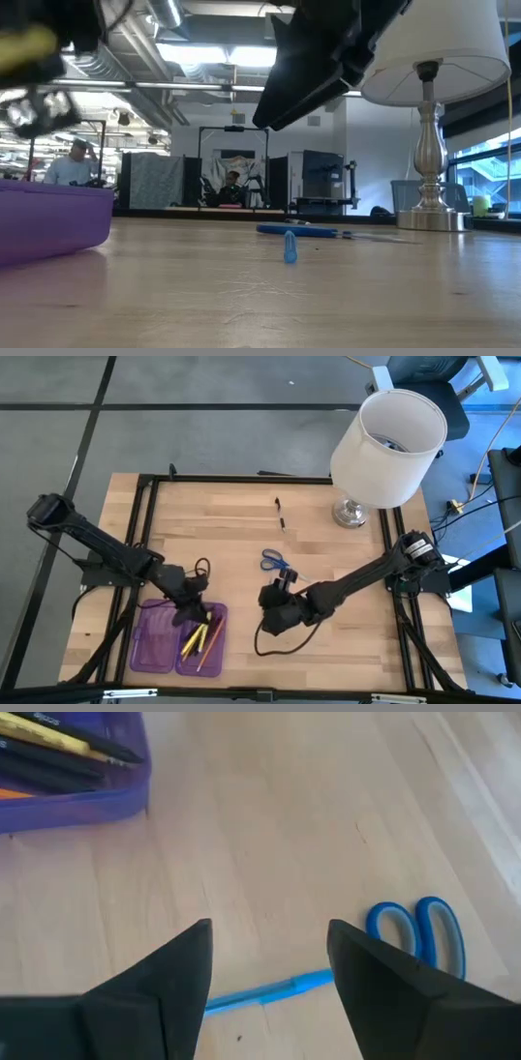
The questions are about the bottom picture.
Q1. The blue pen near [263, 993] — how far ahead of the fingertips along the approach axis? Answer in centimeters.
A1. 6.6

